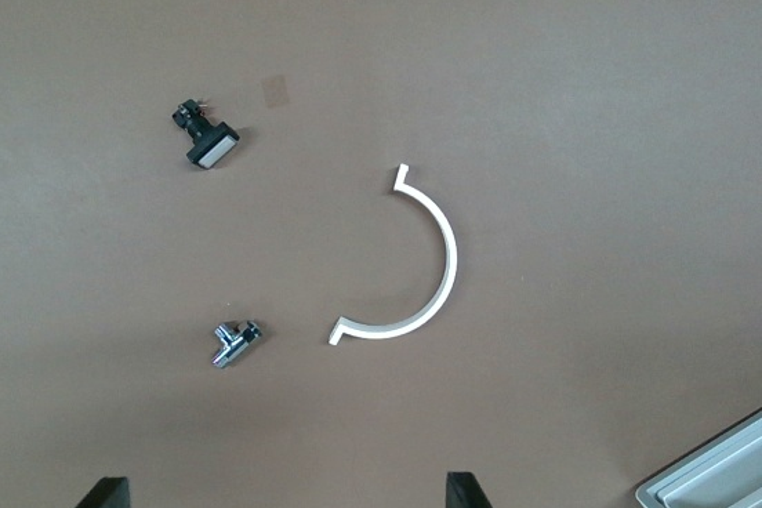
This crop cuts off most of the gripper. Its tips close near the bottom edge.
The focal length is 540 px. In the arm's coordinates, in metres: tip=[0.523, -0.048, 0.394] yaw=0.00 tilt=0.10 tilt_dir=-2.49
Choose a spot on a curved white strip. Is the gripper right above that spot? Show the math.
Curved white strip: pixel (345, 326)
Spot straight below the gripper: (345, 287)
Gap right in the image ≈ 0.001 m
Gap up in the image ≈ -0.038 m
Image right, in the arm's axes = (cos(yaw), sin(yaw)) = (cos(0.00), sin(0.00)) = (1.000, 0.000)
Image up, in the arm's axes = (-sin(yaw), cos(yaw)) = (0.000, 1.000)
Move = gap right · image right + gap up · image up = 0.001 · (1.000, 0.000) + (-0.038) · (0.000, 1.000) = (0.001, -0.038) m
Goal = tip + move = (0.523, -0.048) + (0.001, -0.038) = (0.524, -0.086) m
Length of the move = √(0.001² + (-0.038)²) = 0.038 m
Lined up (within 0.02 m)? 0.038 ≥ 0.02, so no
